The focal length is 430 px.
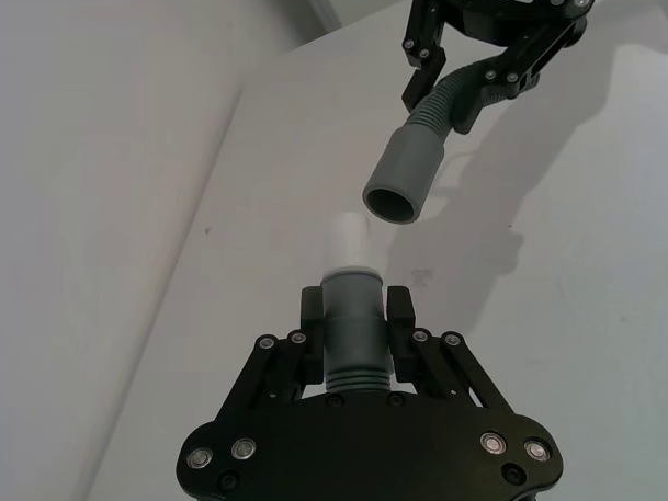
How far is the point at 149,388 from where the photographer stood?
395mm

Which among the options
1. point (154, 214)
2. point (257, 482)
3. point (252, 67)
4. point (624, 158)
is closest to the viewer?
point (257, 482)

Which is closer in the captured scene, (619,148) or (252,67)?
(619,148)

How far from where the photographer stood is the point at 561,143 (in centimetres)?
34.8

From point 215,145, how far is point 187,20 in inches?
7.13

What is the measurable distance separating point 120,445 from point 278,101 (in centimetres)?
47.3

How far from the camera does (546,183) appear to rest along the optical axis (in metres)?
0.333

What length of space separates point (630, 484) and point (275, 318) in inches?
10.46

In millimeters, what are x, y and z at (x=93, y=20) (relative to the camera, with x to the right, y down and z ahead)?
(-271, -260, 486)

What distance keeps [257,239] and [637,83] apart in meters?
0.372

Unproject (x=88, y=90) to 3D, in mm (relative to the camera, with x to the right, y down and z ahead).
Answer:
(-268, -175, 470)

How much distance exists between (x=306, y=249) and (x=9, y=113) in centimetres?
29.8

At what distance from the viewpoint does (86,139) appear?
18.12 inches

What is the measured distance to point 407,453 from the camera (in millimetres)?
108

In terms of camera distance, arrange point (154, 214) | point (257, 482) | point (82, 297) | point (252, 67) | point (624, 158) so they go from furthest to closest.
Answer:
1. point (252, 67)
2. point (154, 214)
3. point (82, 297)
4. point (624, 158)
5. point (257, 482)

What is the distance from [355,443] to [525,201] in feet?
0.915

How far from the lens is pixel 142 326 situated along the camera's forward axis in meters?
0.468

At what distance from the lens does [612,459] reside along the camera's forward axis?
217 mm

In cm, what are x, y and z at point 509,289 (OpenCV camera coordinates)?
(12.3, 2.8, 29.9)

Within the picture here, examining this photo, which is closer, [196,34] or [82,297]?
[82,297]

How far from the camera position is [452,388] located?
13.2 centimetres

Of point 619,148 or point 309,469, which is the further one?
point 619,148

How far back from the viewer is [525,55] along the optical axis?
198mm
